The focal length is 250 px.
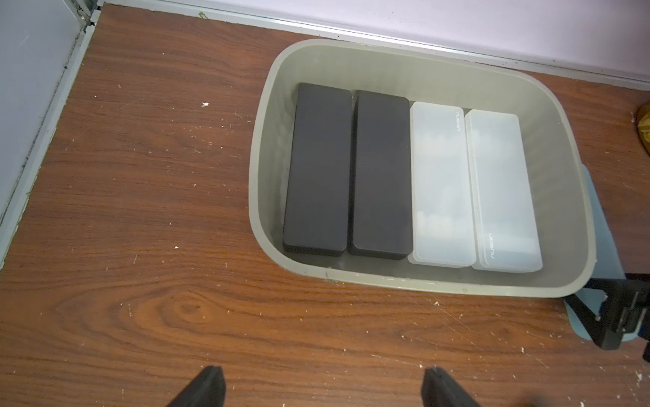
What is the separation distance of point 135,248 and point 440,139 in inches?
14.67

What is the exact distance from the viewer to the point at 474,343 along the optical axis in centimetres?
27.2

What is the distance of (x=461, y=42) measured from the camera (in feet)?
1.438

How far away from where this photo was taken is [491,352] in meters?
0.271

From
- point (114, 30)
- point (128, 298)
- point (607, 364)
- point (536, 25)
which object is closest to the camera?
point (128, 298)

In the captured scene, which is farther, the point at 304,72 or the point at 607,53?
the point at 607,53

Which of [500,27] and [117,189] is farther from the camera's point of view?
[500,27]

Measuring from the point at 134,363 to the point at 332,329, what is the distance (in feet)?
0.646

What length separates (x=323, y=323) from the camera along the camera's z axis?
0.859ft

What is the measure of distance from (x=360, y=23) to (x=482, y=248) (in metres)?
0.368

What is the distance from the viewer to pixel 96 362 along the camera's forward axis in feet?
0.753

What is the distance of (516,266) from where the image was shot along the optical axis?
272 mm

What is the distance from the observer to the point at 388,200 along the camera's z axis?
0.931 ft

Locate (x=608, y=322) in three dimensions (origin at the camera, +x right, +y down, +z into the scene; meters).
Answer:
(0.272, 0.107, 0.235)

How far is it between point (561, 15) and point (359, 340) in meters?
0.528

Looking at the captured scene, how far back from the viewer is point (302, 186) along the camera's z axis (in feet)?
0.911

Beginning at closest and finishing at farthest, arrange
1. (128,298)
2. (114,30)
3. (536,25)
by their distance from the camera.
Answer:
(128,298), (114,30), (536,25)

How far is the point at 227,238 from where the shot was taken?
28.3 cm

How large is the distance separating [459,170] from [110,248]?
402mm

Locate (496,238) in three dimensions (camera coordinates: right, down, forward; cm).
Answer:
(19.3, 3.8, 28.2)

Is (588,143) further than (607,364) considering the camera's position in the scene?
Yes

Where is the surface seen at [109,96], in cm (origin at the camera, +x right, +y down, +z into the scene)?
(-27.9, -12.9, 33.3)

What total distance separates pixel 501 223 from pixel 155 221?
0.393 meters
